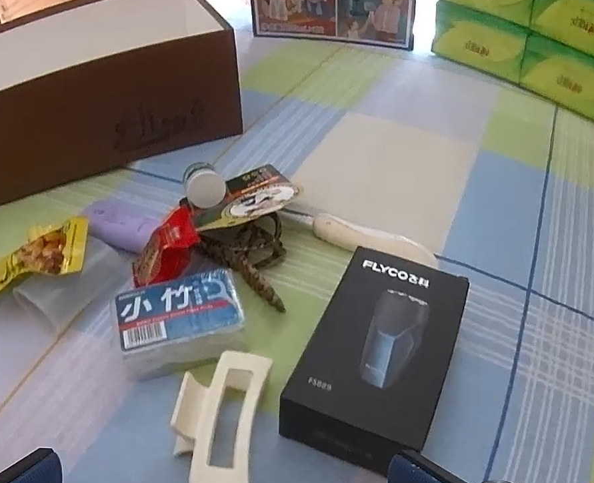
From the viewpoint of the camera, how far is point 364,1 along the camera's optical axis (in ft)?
2.039

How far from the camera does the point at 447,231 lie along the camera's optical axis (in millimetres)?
402

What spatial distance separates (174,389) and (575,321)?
0.301 meters

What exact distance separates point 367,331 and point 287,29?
53.8 cm

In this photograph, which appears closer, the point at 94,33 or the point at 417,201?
the point at 417,201

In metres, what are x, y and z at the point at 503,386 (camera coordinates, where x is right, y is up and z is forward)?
(0.140, -0.090, 0.301)

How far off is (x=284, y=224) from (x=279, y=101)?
0.665 ft

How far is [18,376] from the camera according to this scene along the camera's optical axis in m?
0.297

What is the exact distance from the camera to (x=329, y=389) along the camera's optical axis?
249mm

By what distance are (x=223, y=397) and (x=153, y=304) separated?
75 millimetres

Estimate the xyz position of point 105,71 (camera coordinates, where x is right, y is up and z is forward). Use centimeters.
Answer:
(-16.1, 15.6, 39.8)

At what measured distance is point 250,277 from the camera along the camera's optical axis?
347 mm

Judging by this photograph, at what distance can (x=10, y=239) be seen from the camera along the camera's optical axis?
1.299ft

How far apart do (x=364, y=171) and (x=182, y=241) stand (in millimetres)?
199

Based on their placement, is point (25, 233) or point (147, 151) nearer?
point (25, 233)

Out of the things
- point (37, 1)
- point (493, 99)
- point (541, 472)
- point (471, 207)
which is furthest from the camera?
point (37, 1)

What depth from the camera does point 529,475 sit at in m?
0.255

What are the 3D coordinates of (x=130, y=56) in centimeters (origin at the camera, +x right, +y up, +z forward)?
(-13.8, 16.7, 39.8)

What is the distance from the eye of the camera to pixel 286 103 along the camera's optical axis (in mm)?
545

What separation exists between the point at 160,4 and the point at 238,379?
525mm

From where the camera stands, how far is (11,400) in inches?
11.16

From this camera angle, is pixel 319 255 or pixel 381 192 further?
pixel 381 192

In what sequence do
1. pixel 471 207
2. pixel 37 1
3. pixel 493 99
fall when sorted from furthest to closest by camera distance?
pixel 37 1 > pixel 493 99 > pixel 471 207
